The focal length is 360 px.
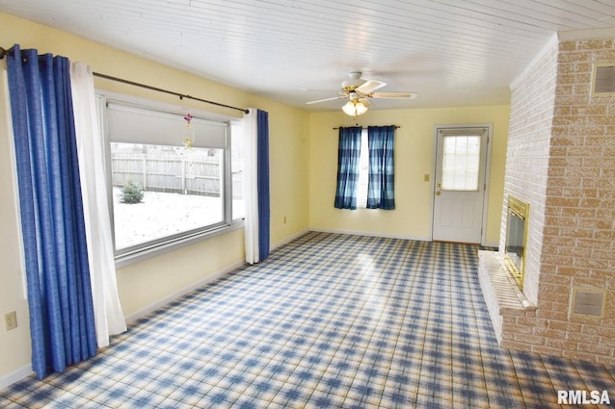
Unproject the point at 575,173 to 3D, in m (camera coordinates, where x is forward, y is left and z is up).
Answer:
(2.48, -1.87, 0.21)

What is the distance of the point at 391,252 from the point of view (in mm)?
5555

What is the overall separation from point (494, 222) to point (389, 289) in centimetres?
296

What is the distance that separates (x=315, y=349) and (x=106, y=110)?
2516mm

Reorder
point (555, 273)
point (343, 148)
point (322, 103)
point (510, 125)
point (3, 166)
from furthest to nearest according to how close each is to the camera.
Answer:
1. point (343, 148)
2. point (322, 103)
3. point (510, 125)
4. point (555, 273)
5. point (3, 166)

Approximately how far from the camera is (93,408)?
2070mm

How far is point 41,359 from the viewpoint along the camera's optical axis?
7.61 ft

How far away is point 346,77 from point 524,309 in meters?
2.69

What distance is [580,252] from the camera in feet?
8.29

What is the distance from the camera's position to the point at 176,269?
3717mm

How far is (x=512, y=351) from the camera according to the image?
107 inches

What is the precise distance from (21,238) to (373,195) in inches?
205

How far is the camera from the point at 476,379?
2379 millimetres

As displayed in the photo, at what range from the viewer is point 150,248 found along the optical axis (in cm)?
337

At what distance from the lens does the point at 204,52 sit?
117 inches

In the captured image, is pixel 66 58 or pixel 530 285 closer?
pixel 66 58

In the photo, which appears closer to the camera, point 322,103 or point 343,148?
point 322,103

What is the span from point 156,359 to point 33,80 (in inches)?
79.5

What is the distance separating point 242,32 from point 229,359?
235cm

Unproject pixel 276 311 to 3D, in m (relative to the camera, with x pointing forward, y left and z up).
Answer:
(3.42, 0.30, -1.03)

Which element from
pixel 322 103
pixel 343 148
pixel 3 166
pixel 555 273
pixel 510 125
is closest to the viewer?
pixel 3 166

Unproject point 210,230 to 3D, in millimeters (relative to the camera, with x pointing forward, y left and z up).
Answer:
(4223, 1150, -309)

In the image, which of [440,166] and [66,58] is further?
[440,166]
